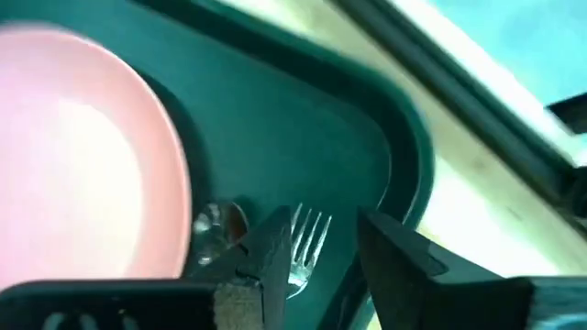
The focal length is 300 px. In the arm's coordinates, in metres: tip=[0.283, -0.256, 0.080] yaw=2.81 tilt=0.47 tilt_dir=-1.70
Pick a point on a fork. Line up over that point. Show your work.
Fork: pixel (304, 256)
Where the gripper would land: (328, 205)
Error right in the image ≈ -0.015 m
Error up in the image ≈ -0.031 m
Image right, in the arm's axes = (cos(yaw), sin(yaw)) = (cos(2.81), sin(2.81)) = (-0.946, 0.326)
Image up, in the arm's axes = (-sin(yaw), cos(yaw)) = (-0.326, -0.946)
Move = error right × image right + error up × image up = -0.015 × (-0.946, 0.326) + (-0.031) × (-0.326, -0.946) = (0.024, 0.024) m
New position = tip + move = (0.283, -0.256) + (0.024, 0.024) = (0.307, -0.232) m
Distance to move = √(0.024² + 0.024²) = 0.034 m
Lined up to begin with (within 0.02 m)? 0.034 ≥ 0.02, so no
